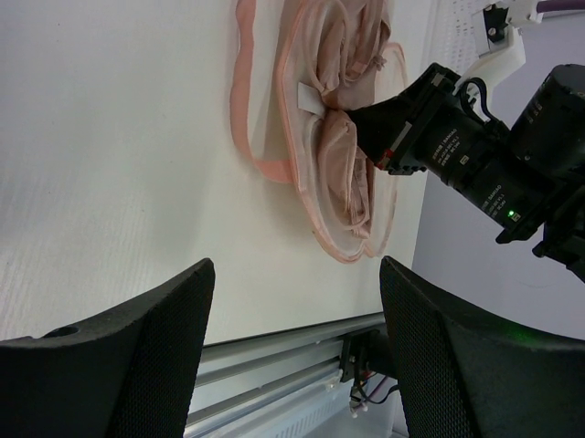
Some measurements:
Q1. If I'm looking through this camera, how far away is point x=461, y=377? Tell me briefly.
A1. Point x=461, y=377 lies at roughly 0.073 m from the camera.

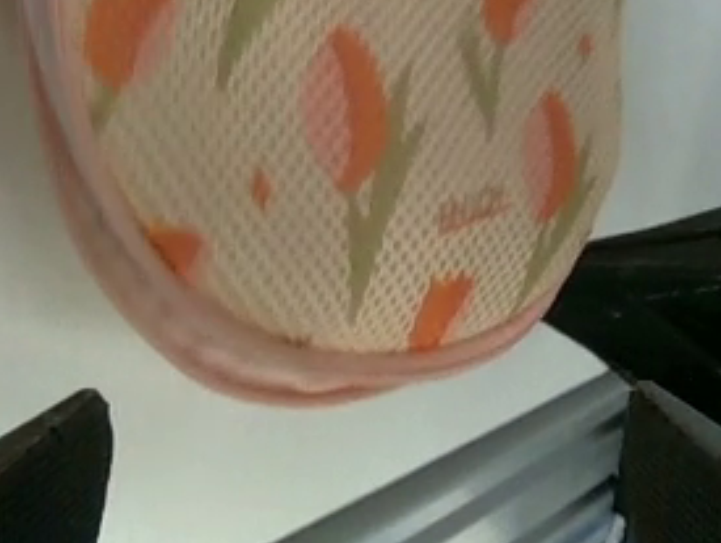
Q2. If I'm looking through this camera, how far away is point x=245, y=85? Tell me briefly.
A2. Point x=245, y=85 lies at roughly 0.172 m from the camera.

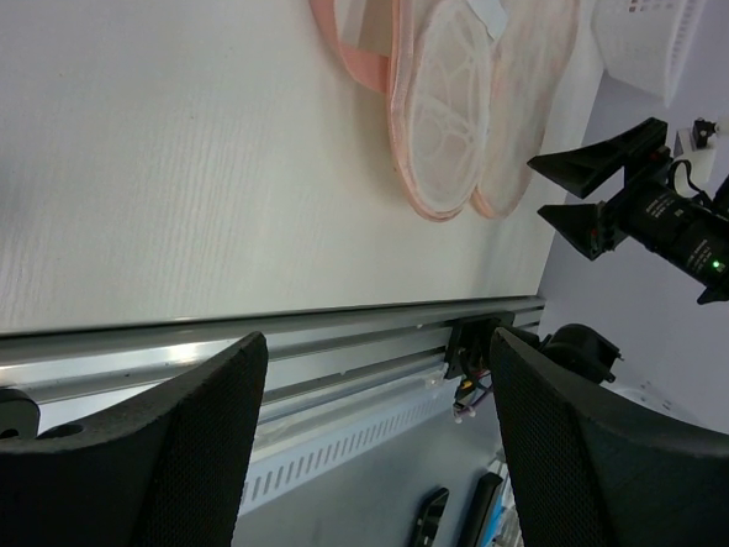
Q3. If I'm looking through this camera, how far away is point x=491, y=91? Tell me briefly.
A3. Point x=491, y=91 lies at roughly 0.421 m from the camera.

